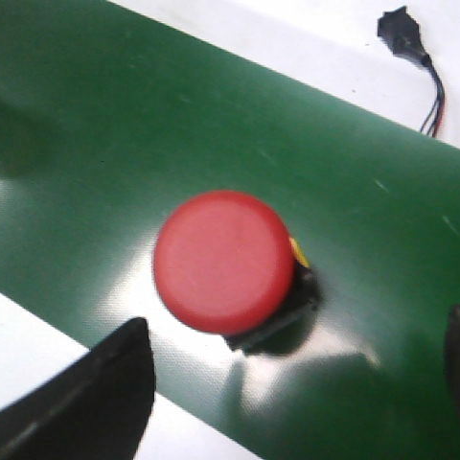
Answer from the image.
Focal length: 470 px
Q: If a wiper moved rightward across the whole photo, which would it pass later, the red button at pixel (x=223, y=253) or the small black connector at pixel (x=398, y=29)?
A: the small black connector
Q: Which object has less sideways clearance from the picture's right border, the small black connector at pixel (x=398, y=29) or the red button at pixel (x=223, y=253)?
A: the small black connector
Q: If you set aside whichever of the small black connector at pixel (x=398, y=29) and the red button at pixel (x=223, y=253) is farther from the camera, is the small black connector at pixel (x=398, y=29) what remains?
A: no
